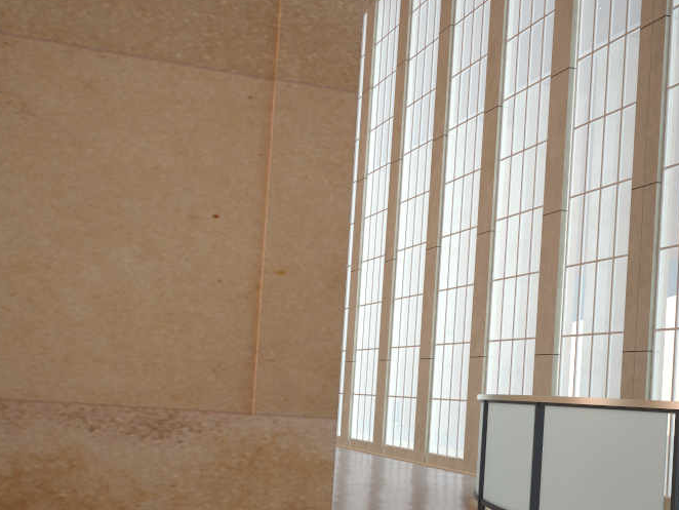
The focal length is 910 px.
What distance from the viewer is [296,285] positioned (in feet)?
18.5

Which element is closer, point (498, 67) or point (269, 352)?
point (269, 352)

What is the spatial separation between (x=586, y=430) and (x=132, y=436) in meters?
6.74

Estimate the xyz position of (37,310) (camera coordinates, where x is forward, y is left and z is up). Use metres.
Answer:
(5.09, 1.72, -0.31)

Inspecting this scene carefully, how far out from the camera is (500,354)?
24.6 meters

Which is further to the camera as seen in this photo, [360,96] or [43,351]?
[360,96]

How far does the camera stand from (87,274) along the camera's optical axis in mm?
5220

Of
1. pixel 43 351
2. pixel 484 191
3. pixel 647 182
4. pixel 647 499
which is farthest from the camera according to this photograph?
pixel 484 191

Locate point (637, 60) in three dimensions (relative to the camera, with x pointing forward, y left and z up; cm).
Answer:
(2094, -650, 421)

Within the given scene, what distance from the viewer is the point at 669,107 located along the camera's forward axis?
1971cm

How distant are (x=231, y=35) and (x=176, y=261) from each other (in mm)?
1431

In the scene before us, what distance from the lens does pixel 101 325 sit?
521 cm

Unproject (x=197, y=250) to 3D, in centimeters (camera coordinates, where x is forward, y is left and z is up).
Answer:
(547, 86, 2)

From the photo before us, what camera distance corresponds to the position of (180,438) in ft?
17.2

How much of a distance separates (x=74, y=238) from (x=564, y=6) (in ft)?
67.9

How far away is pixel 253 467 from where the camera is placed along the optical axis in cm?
539

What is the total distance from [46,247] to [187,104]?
121 cm

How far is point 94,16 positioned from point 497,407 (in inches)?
360

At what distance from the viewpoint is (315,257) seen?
18.7ft

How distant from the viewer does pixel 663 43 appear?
1998cm

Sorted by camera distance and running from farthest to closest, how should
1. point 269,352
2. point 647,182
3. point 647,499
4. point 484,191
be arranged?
1. point 484,191
2. point 647,182
3. point 647,499
4. point 269,352

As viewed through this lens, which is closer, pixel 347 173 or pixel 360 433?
pixel 347 173

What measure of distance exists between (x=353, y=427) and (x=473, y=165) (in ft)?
38.0
